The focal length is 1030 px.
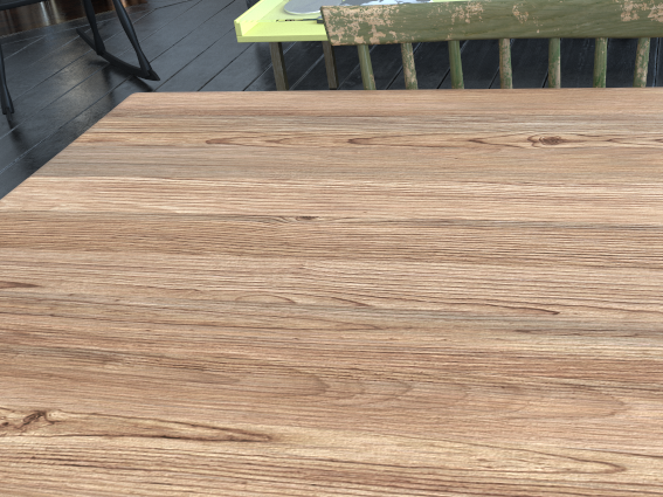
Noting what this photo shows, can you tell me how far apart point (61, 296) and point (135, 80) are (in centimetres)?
296

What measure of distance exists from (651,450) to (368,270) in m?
0.34

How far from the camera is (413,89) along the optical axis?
1.37 m

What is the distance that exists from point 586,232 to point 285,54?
304 cm

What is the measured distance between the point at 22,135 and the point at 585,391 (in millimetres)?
3022

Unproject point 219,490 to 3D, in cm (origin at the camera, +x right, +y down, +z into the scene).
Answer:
(-7, 16, 72)

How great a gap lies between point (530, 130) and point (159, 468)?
2.03 ft

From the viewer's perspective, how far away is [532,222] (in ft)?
3.24

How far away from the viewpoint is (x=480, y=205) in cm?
103

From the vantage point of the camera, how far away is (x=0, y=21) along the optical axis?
4863mm

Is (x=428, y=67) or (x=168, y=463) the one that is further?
(x=428, y=67)

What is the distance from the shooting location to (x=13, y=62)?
167 inches

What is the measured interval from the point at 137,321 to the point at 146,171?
33cm

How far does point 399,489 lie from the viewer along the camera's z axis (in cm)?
69

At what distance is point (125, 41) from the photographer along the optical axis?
14.2 ft

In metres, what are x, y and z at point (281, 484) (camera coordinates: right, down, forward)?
(-0.03, 0.16, 0.72)

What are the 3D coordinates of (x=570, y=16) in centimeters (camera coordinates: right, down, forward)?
(30, -30, 128)

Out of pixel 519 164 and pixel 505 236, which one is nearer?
pixel 505 236

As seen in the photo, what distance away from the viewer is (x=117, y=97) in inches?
145

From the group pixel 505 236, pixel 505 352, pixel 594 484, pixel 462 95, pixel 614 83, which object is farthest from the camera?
pixel 614 83

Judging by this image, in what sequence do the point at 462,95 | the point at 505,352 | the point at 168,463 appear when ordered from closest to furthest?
the point at 168,463, the point at 505,352, the point at 462,95

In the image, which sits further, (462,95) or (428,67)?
(428,67)

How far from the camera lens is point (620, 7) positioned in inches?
48.8
